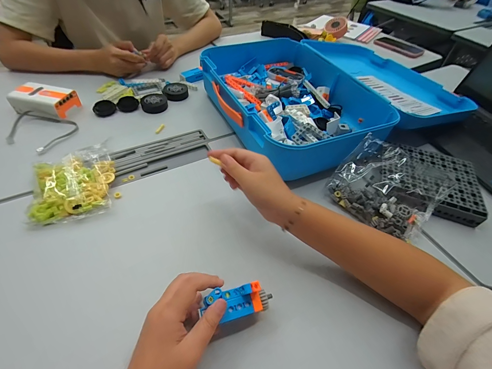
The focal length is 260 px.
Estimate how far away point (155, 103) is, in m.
0.610
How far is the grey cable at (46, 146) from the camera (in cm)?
53.6
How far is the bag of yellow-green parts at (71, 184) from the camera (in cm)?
42.2
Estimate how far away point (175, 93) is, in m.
0.643
